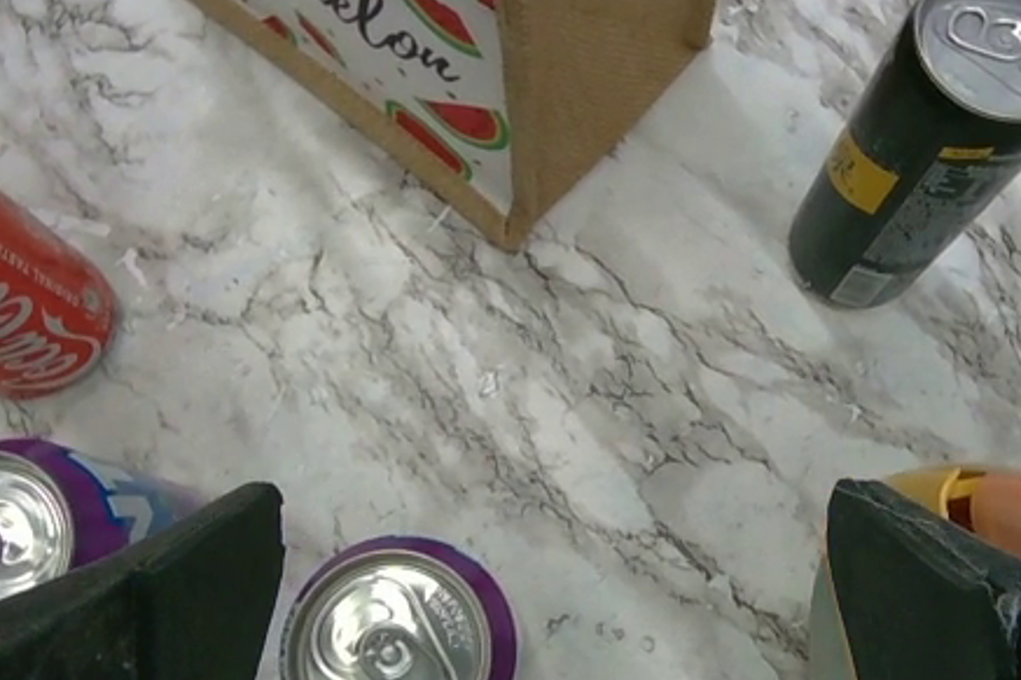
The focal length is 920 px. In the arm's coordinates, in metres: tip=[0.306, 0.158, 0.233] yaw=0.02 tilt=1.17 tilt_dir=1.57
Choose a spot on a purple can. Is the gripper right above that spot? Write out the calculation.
Purple can: pixel (398, 636)
Where the gripper would land: (539, 590)
Error right in the image ≈ -0.038 m
Error up in the image ≈ -0.020 m
Image right, in the arm's axes = (cos(yaw), sin(yaw)) = (cos(0.02), sin(0.02)) = (1.000, 0.020)
Image up, in the arm's axes = (-sin(yaw), cos(yaw)) = (-0.020, 1.000)
Move = error right × image right + error up × image up = -0.038 × (1.000, 0.020) + (-0.020) × (-0.020, 1.000) = (-0.038, -0.021) m
Goal = tip + move = (0.306, 0.158) + (-0.038, -0.021) = (0.268, 0.137) m
Distance to move = √((-0.038)² + (-0.021)²) = 0.043 m
Lined up (within 0.02 m)? 0.043 ≥ 0.02, so no
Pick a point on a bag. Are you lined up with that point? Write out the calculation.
Bag: pixel (491, 47)
Where the gripper would land: (539, 590)
Error right in the image ≈ -0.018 m
Error up in the image ≈ 0.158 m
Image right, in the arm's axes = (cos(yaw), sin(yaw)) = (cos(0.02), sin(0.02)) = (1.000, 0.020)
Image up, in the arm's axes = (-sin(yaw), cos(yaw)) = (-0.020, 1.000)
Move = error right × image right + error up × image up = -0.018 × (1.000, 0.020) + 0.158 × (-0.020, 1.000) = (-0.021, 0.158) m
Goal = tip + move = (0.306, 0.158) + (-0.021, 0.158) = (0.285, 0.316) m
Distance to move = √((-0.021)² + 0.158²) = 0.159 m
Lined up (within 0.02 m)? 0.159 ≥ 0.02, so no
